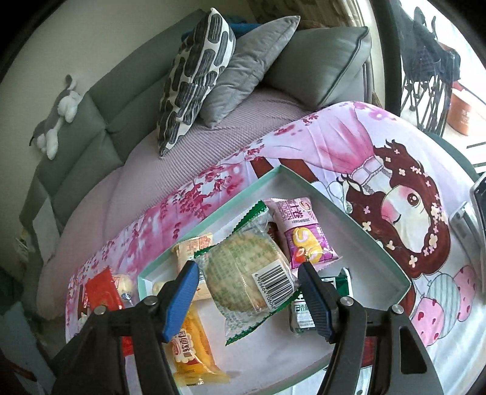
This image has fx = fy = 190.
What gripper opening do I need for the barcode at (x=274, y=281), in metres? 0.019 metres
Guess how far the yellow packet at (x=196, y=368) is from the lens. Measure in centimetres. 14.2 centimetres
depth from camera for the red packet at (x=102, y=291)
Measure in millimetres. 177 millimetres
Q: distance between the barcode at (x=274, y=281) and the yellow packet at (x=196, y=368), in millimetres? 146 millimetres
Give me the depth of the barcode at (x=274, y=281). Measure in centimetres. 10.1 centimetres
